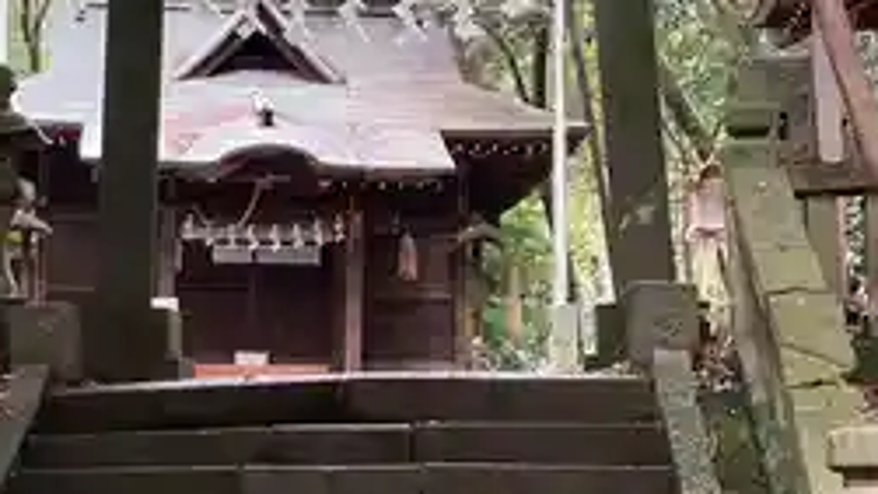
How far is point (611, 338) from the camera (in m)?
8.945
